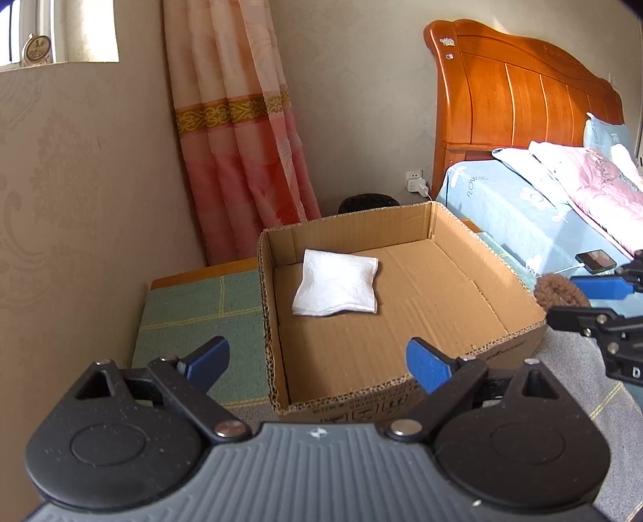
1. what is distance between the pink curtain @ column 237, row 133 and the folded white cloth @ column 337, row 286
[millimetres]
523 millimetres
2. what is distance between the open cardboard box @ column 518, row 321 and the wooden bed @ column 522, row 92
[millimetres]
1274 millimetres
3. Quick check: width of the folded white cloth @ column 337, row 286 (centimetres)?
8.4 centimetres
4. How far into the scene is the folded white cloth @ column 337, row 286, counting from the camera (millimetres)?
340 millimetres
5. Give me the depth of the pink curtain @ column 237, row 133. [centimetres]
65.9 centimetres
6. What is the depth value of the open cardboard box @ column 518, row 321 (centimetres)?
25.5 centimetres
